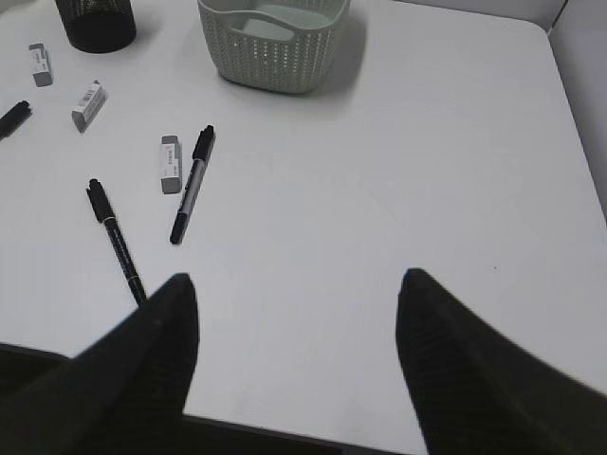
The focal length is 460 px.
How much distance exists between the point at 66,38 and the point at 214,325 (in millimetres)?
407

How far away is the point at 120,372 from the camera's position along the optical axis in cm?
7.6

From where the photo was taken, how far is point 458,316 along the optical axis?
0.306ft

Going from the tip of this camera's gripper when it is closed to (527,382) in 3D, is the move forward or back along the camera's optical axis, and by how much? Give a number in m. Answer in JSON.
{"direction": "back", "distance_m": 0.049}

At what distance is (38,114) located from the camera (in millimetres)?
467

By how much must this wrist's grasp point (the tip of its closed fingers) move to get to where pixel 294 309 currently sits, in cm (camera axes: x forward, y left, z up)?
(23.8, 0.7, -5.2)

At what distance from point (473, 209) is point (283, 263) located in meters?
0.189

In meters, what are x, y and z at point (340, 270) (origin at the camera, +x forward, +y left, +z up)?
(0.384, -0.029, -0.050)

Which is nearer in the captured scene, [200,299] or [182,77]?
[200,299]

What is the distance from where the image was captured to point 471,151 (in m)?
0.485

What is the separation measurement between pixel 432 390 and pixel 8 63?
577mm

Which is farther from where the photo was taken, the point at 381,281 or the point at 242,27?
the point at 242,27

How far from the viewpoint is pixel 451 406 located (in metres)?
0.087

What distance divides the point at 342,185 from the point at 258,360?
18.3 cm

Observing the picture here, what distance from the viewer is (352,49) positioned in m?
0.579

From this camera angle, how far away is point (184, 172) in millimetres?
436

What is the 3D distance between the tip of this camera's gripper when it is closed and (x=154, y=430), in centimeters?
4.6

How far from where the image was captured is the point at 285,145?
469 millimetres

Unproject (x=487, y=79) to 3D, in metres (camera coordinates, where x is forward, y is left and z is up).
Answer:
(0.563, -0.218, 0.157)

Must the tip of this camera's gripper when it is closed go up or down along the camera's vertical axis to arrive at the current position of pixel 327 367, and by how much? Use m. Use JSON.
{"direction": "down", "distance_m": 0.088}

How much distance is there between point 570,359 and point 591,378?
0.018 meters

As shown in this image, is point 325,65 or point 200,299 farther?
point 325,65

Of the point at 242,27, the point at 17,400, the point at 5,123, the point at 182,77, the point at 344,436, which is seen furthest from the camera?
the point at 242,27

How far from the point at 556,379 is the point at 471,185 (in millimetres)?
404

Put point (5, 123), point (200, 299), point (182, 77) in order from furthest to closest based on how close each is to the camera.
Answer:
point (182, 77) > point (5, 123) > point (200, 299)

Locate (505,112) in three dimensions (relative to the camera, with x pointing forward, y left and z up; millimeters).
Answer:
(527, -226, 110)

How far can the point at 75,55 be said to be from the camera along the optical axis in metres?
0.530
